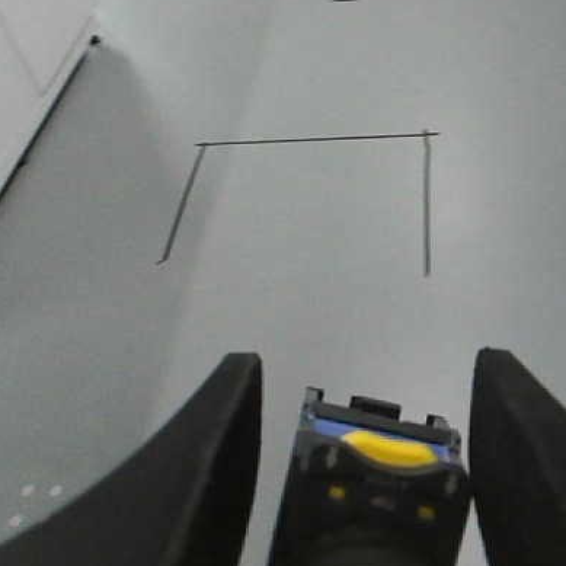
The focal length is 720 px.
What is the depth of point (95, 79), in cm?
226.6
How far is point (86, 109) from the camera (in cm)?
215.0
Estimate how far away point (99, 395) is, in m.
1.418
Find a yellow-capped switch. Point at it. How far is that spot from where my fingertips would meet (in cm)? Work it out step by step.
Where the fingertips would meet: pixel (368, 406), depth ≈ 12.0 cm
Yellow-capped switch: pixel (377, 482), depth ≈ 11.2 cm
Forward = object depth - fingertip depth = 11.2 - 12.0 = -0.8 cm
Right of the fingertips ≈ 0.1 cm
Down from the fingertips ≈ 0.9 cm
Distance = √(forward² + right² + down²) = √((-0.8)² + 0.1² + 0.9²) = 1.2 cm
